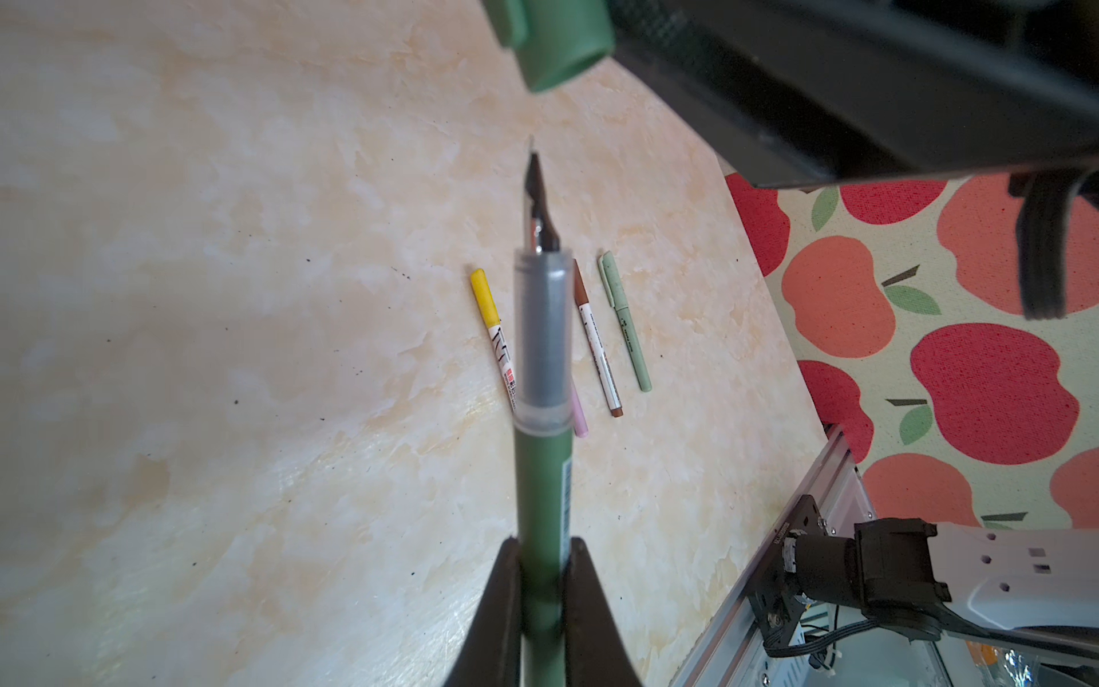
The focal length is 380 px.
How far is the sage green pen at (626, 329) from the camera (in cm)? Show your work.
True span ≈ 13.5 cm
Opposite edges: (603, 254), (645, 391)
Span in pixels = √((645 - 603)² + (391 - 254)²) = 143 px
Distance = focal length × true span / span in pixels = 380 × 13.5 / 143 = 35.9 cm
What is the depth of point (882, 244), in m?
0.571
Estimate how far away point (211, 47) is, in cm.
23.5
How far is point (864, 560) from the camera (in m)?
0.374
